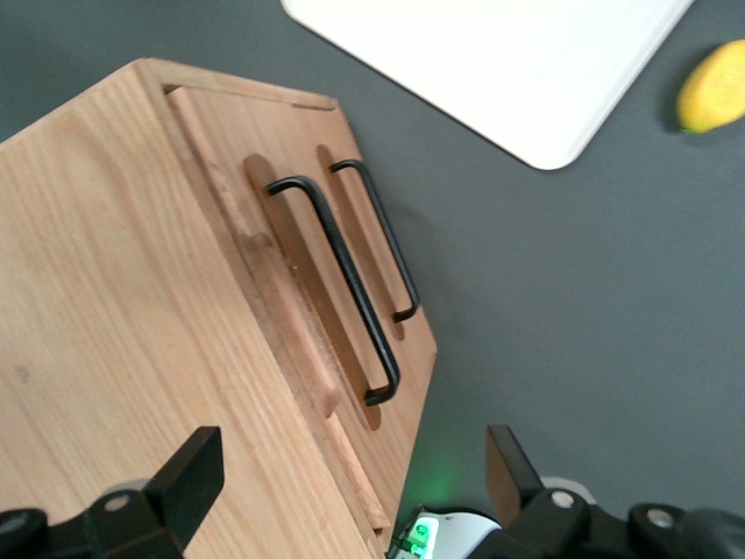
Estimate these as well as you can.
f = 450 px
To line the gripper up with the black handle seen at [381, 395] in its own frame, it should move 11 millimeters right and 51 millimeters down.
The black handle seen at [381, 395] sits 172 millimeters from the gripper's fingertips.
